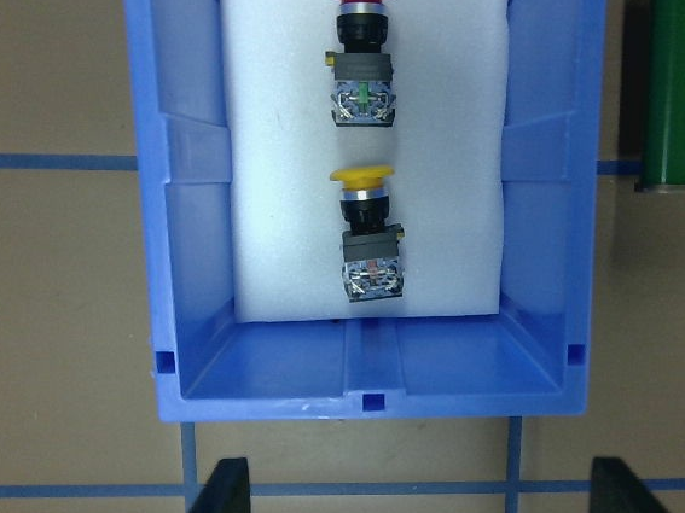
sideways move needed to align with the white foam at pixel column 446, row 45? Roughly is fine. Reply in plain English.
In the left-right direction, the white foam is displaced from the claw by 26 millimetres right.
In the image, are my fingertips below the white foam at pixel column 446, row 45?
Yes.
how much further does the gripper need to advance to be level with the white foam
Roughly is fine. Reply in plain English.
The fingertips would draw level with the white foam after a forward move of 202 millimetres.
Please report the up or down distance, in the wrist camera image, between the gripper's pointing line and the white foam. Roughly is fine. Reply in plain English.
The vertical component of the white foam's offset from the gripper axis, in the wrist image, is 171 millimetres up.
